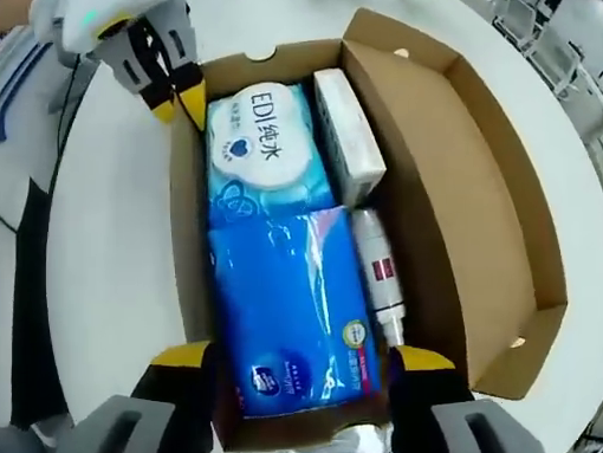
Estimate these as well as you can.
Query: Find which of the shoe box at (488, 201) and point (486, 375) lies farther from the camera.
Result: The shoe box at (488, 201)
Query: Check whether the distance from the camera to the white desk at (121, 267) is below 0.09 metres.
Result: No
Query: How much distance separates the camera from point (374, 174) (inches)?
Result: Around 6.7 inches
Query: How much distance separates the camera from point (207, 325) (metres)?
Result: Around 0.141 metres
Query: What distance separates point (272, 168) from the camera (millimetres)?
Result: Around 172 millimetres
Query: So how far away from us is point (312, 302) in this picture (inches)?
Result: Around 5.8 inches
